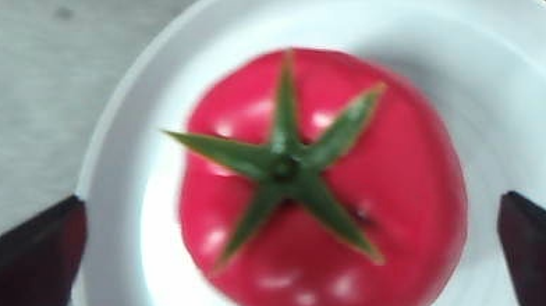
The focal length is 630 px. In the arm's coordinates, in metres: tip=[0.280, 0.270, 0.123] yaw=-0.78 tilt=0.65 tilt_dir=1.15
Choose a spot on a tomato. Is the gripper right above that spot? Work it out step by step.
Tomato: at (319, 192)
Spot straight below the gripper: (326, 214)
Error right in the picture ~ -0.002 m
Error up in the picture ~ 0.005 m
Picture right, in the arm's axes = (cos(yaw), sin(yaw)) = (cos(-0.78), sin(-0.78)) = (0.711, -0.703)
Picture up, in the arm's axes = (-sin(yaw), cos(yaw)) = (0.703, 0.711)
Move = error right * picture right + error up * picture up = -0.002 * (0.711, -0.703) + 0.005 * (0.703, 0.711) = (0.002, 0.005) m
Target = tip + move = (0.280, 0.270) + (0.002, 0.005) = (0.282, 0.275) m
Length of the move = sqrt(0.002**2 + 0.005**2) = 0.005 m
Lined up (within 0.02 m)? 0.005 < 0.02, so yes
